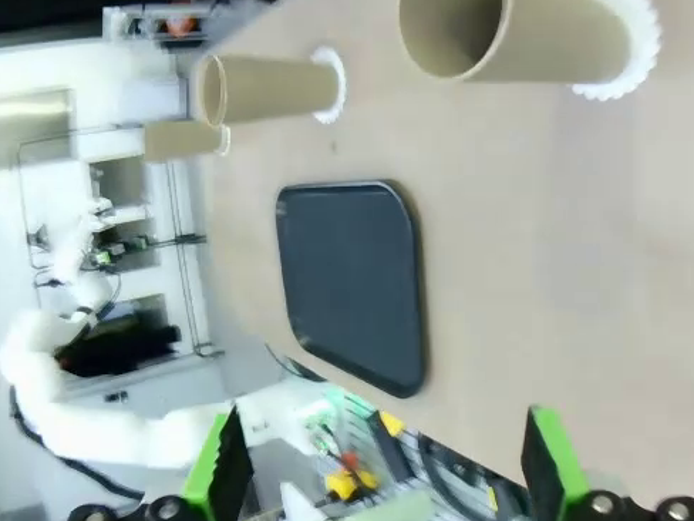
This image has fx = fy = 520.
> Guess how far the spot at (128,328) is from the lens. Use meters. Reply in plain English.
Roughly 3.97 metres from the viewpoint.
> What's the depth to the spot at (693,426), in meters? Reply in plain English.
It's 0.31 metres away.
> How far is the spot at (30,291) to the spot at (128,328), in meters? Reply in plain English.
That's roughly 0.88 metres.
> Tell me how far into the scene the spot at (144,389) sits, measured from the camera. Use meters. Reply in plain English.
Roughly 4.13 metres.
